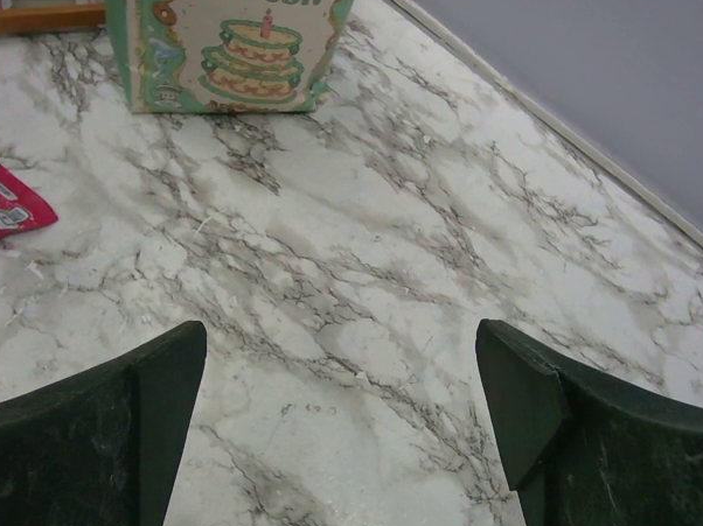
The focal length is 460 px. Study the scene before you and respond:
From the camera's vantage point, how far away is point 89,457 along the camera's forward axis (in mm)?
83

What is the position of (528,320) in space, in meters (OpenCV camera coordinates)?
(0.167, 0.054, 0.428)

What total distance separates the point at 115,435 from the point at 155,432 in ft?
0.064

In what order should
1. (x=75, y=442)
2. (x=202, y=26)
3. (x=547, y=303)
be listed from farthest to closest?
(x=547, y=303) → (x=202, y=26) → (x=75, y=442)

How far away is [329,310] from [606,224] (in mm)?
334

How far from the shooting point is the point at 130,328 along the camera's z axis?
1.180 feet

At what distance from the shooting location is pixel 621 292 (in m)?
0.464

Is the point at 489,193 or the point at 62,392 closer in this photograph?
the point at 62,392

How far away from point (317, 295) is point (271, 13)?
0.761ft

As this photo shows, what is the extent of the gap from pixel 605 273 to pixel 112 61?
0.563 meters

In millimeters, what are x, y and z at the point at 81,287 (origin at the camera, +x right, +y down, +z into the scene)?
(-216, 20, 368)

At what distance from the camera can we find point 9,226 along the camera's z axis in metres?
0.370

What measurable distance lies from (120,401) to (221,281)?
30.4 cm

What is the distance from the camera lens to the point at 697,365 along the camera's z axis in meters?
0.438

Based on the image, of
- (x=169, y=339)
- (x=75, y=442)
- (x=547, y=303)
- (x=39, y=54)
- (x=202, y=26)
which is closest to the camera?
(x=75, y=442)

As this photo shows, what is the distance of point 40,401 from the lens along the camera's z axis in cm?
8.3

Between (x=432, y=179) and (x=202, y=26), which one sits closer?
(x=202, y=26)

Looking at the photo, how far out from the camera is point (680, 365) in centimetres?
43.5

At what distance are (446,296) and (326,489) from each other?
195 mm

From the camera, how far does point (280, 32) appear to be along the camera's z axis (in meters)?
0.386

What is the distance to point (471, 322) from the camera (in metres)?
0.416

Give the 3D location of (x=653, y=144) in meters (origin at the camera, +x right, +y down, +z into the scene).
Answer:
(0.351, -0.139, 0.524)

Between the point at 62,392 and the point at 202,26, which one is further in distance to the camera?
the point at 202,26
